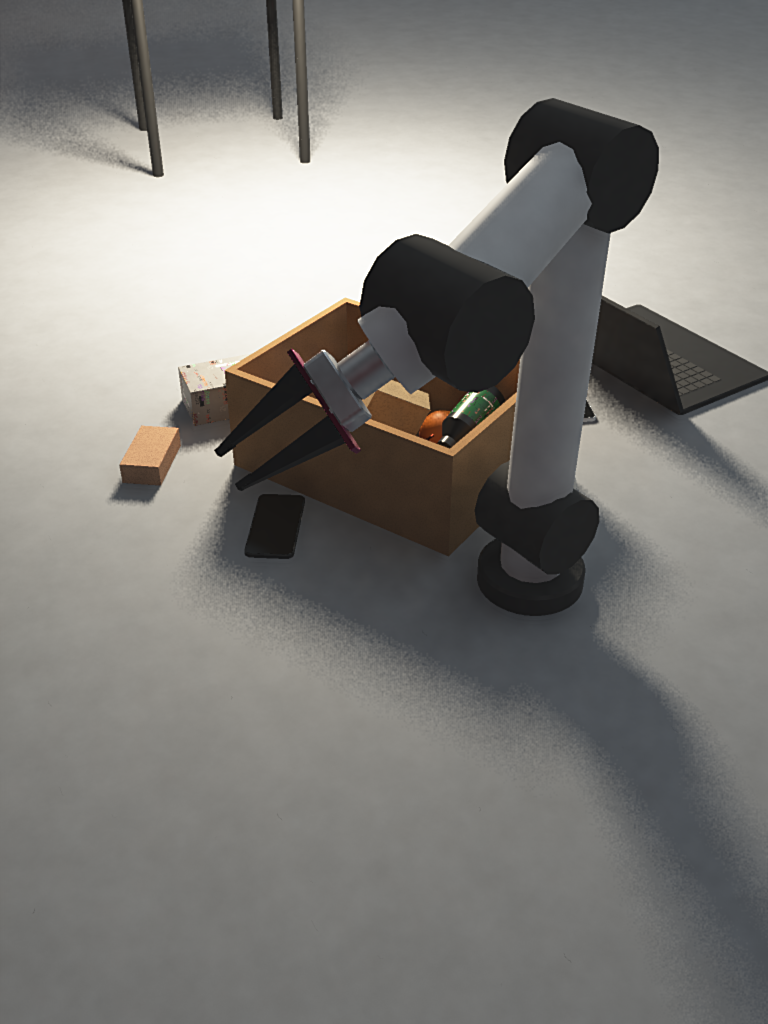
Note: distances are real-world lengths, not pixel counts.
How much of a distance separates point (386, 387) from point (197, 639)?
19.36 inches

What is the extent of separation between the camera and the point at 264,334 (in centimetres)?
207.1

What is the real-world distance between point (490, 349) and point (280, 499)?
0.716 metres

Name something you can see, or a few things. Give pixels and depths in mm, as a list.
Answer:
- phone (275, 526): 1578 mm

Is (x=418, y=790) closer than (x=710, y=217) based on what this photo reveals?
Yes

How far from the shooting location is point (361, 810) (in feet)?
3.888

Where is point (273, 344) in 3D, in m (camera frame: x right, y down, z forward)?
(-0.171, -0.259, 1.681)

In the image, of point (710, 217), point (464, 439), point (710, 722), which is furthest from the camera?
point (710, 217)

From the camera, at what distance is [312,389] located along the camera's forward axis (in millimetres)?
1015

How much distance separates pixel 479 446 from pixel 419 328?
0.553 m

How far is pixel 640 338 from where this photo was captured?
174.4 centimetres

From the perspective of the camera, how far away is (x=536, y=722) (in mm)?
1286

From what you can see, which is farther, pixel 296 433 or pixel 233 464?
pixel 233 464

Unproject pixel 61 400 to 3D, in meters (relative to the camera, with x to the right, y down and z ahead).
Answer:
(-0.556, -0.192, 1.877)

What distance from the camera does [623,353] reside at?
184.0 cm

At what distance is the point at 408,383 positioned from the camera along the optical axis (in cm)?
98.8

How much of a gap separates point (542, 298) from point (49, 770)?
766 millimetres

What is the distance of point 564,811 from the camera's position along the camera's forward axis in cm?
118.4
